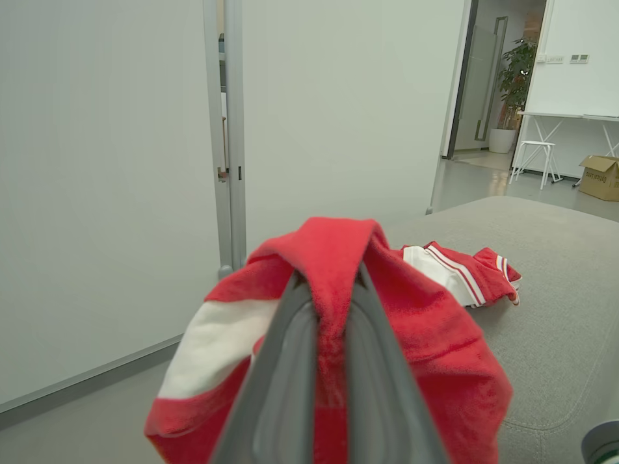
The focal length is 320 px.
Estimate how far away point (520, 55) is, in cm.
417.6
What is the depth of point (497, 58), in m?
4.295
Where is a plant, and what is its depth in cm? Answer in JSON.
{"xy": [515, 75], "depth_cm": 429.0}
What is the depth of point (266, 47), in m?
0.764
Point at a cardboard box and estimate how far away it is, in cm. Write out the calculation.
Pixel: (610, 173)
Endpoints: (609, 200), (614, 157)
Size in the image = √((614 - 609)² + (200 - 157)²) = 43 px
True size ≈ 35.0 cm
Depth = focal length × true size / size in the image = 320 × 35.0 / 43 = 260.5 cm
